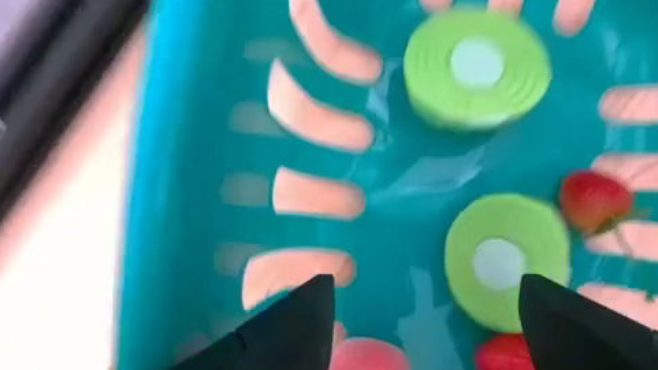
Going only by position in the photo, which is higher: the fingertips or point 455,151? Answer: Point 455,151.
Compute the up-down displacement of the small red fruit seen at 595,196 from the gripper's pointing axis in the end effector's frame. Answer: 0.3 inches up.
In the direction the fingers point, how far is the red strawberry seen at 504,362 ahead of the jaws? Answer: 0.8 inches.
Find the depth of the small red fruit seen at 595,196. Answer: 6.4 inches.
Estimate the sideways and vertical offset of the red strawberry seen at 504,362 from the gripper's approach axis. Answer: 1.0 inches right, 1.4 inches down.
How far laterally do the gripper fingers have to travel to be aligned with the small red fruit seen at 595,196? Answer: 2.6 inches right.
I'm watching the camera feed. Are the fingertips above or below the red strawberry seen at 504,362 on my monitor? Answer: Above.
